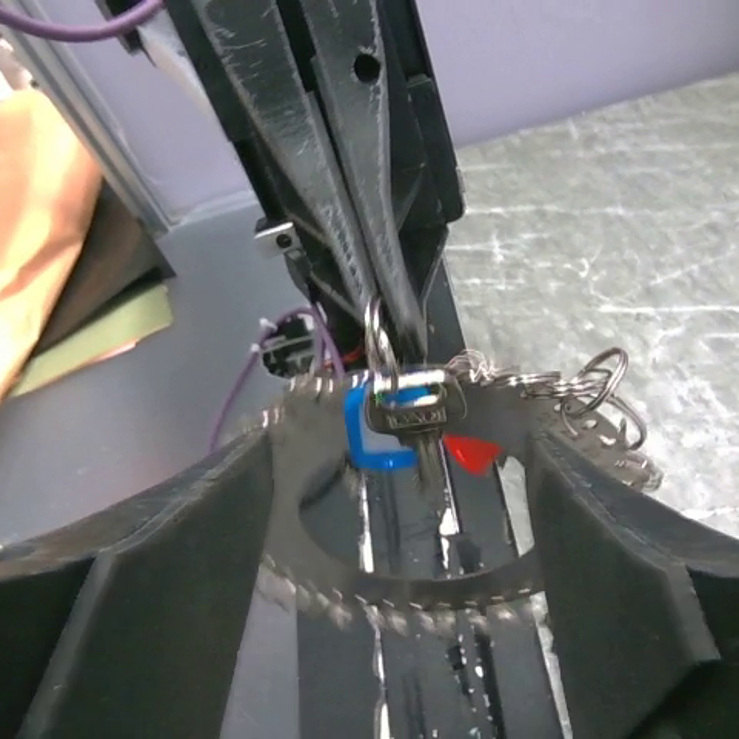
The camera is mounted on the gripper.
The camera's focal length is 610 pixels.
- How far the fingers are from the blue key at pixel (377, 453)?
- roughly 0.005 metres
